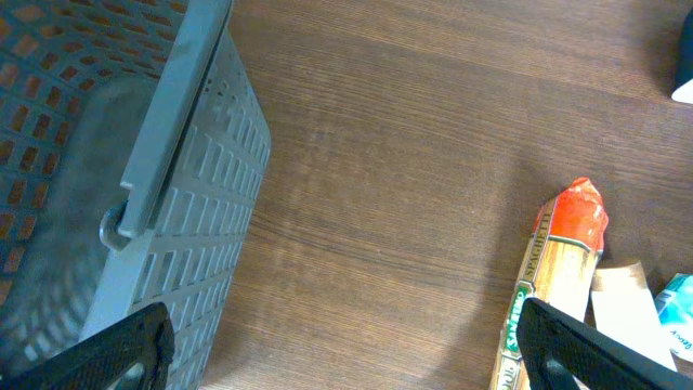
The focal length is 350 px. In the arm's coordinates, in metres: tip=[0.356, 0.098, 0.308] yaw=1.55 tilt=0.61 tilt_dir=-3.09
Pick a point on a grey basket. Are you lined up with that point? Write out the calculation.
Grey basket: at (119, 217)
Where the gripper would land if lowered straight down: (361, 267)
Gap right in the picture: about -0.098 m
Gap up in the picture: about 0.032 m
Picture right, in the arm's axes = (cos(yaw), sin(yaw)) = (cos(1.55), sin(1.55)) = (0.021, 1.000)
Picture up, in the arm's axes = (-sin(yaw), cos(yaw)) = (-1.000, 0.021)
Move = gap right * picture right + gap up * picture up = -0.098 * (0.021, 1.000) + 0.032 * (-1.000, 0.021) = (-0.034, -0.097) m
Target = tip + move = (0.356, 0.098) + (-0.034, -0.097) = (0.322, 0.001) m
Length of the move = sqrt((-0.034)^2 + (-0.097)^2) = 0.103 m
Lined up (within 0.02 m)? 0.103 >= 0.02, so no
